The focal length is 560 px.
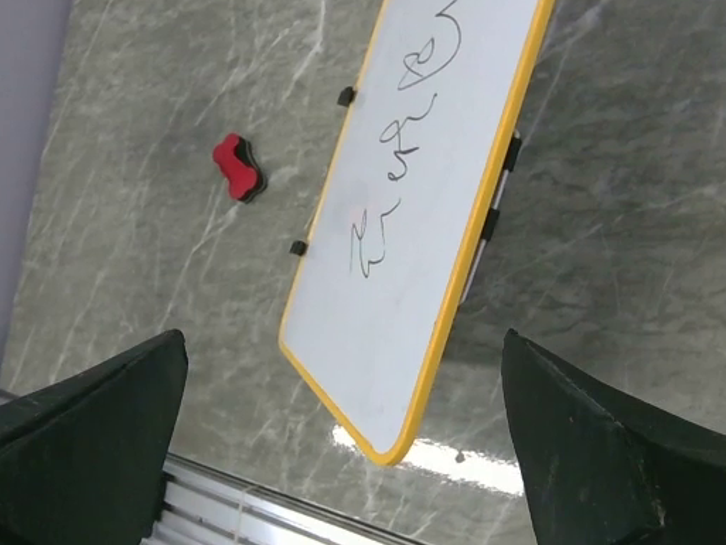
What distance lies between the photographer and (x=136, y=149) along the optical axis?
693 millimetres

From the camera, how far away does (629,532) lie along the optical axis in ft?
0.253

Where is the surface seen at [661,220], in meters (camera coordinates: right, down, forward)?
(0.211, -0.037, 0.392)

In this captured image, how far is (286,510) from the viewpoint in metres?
0.506

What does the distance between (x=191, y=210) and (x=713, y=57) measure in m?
0.508

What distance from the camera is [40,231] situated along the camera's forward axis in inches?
30.43

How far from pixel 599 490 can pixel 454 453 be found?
1.219ft

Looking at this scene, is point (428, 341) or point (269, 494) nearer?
point (428, 341)

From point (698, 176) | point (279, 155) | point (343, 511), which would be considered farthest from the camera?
point (279, 155)

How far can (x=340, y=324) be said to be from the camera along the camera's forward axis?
1.215 ft

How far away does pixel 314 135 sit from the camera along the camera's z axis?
21.92 inches

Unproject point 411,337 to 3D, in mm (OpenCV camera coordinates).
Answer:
(24, 32, 275)

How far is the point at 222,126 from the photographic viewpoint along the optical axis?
0.623 m

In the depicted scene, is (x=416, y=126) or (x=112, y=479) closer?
(x=112, y=479)

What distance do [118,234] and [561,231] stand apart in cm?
52.5

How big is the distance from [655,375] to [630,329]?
35mm

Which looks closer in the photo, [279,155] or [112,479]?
[112,479]

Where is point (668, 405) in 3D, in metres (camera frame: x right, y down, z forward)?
(0.207, 0.090, 0.373)

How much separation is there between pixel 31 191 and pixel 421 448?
0.697 meters

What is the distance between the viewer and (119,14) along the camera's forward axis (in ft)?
2.476

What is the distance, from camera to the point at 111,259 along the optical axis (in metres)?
0.686

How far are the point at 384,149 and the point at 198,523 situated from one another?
16.47 inches

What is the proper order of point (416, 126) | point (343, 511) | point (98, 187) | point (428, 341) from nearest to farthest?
1. point (428, 341)
2. point (416, 126)
3. point (343, 511)
4. point (98, 187)
